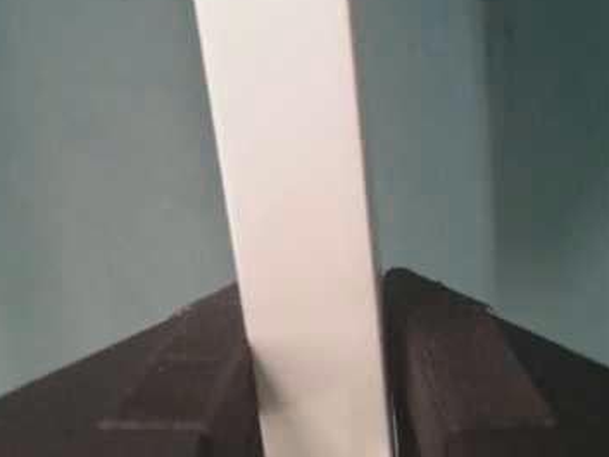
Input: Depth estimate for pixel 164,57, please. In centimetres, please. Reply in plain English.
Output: Pixel 164,57 is at a depth of 26.0 centimetres.
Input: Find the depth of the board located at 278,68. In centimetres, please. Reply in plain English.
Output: The estimated depth of the board located at 278,68 from the camera is 11.3 centimetres.
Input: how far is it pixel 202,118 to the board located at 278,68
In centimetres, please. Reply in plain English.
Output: Taking depth into account, pixel 202,118 and the board located at 278,68 are 15.5 centimetres apart.
